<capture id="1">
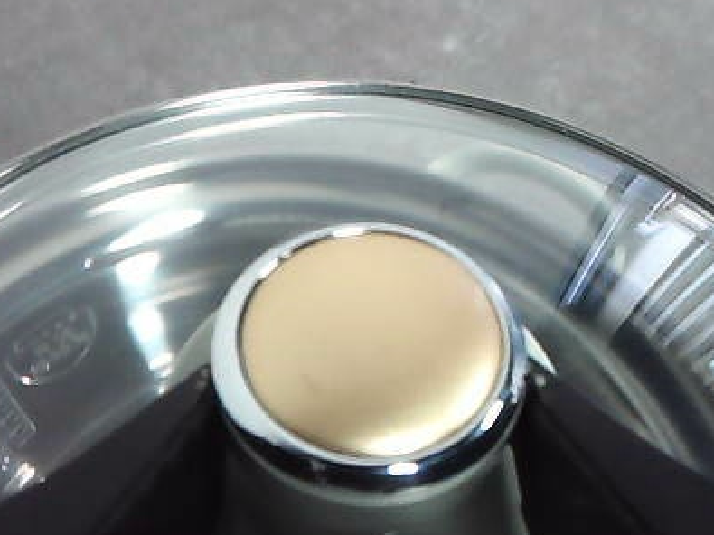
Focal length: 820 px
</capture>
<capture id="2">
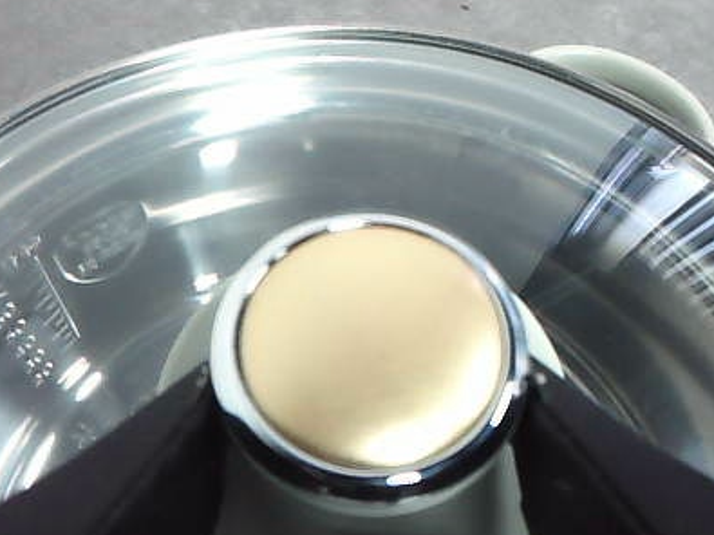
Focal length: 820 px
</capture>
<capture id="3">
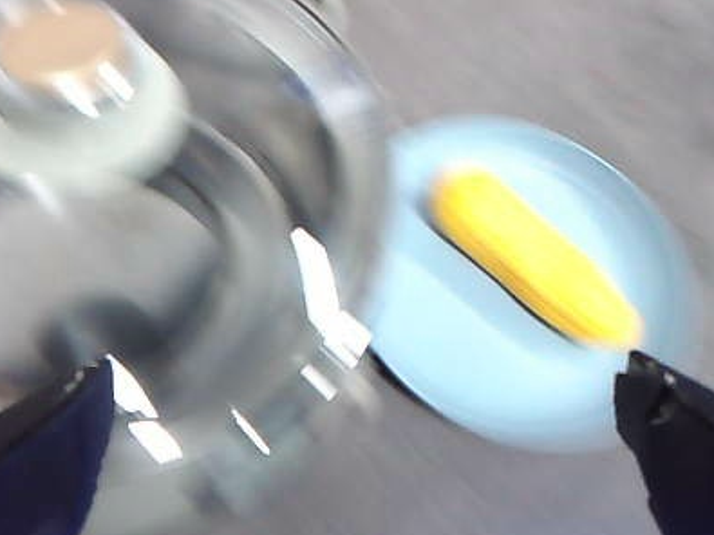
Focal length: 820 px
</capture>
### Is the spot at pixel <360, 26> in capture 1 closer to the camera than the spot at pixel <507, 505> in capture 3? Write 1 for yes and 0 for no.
0

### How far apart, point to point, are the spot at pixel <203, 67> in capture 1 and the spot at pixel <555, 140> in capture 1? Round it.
About 30 cm.

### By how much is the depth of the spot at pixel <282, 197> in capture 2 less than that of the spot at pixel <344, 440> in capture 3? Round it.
19 cm.

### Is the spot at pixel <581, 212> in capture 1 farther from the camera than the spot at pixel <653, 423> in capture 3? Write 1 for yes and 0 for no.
1

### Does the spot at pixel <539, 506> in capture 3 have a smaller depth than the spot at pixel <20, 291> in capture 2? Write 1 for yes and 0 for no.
0

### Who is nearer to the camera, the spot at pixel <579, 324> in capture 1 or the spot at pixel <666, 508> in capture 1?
The spot at pixel <666, 508> in capture 1.

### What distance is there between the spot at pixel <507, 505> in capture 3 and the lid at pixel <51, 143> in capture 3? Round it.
About 28 cm.

